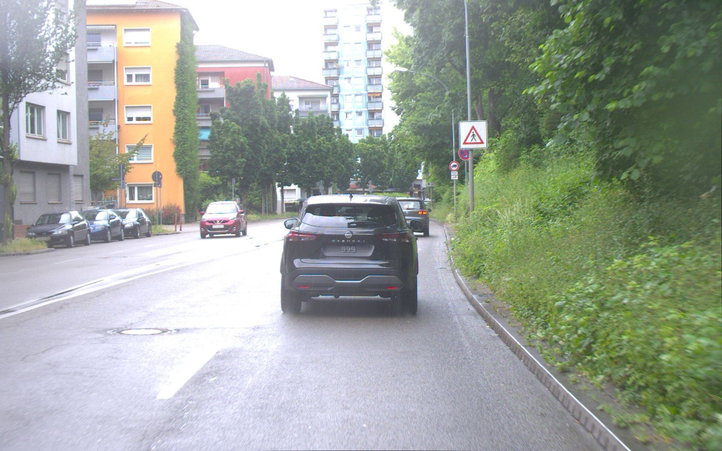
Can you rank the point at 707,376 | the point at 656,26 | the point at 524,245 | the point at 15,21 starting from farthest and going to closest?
the point at 15,21 > the point at 524,245 > the point at 656,26 > the point at 707,376

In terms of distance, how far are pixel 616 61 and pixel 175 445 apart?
18.0ft

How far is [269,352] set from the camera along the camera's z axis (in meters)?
13.0

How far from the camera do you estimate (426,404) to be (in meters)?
9.66

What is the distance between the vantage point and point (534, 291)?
50.1 feet

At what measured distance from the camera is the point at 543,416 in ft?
30.0

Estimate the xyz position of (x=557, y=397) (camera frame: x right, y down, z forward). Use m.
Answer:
(1.55, 1.37, 10.05)

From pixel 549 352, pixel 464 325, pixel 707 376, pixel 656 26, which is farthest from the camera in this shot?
pixel 464 325

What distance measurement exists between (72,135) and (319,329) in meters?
50.0

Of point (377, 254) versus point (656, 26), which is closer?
point (656, 26)

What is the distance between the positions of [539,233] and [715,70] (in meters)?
10.3

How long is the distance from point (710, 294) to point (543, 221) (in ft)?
48.5

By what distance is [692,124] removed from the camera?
36.3 ft

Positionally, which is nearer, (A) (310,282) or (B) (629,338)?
(B) (629,338)

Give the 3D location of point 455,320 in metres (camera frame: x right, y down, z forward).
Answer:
(1.23, 1.26, 16.34)

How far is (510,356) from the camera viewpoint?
12.7 m

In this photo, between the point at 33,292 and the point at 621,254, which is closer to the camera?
the point at 621,254

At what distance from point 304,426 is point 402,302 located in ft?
24.7

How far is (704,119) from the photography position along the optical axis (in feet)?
36.5

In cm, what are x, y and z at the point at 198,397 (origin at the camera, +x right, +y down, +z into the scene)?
(-122, 133, 979)

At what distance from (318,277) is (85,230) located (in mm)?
33910

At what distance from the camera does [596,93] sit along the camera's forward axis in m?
11.5

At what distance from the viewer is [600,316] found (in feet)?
35.1
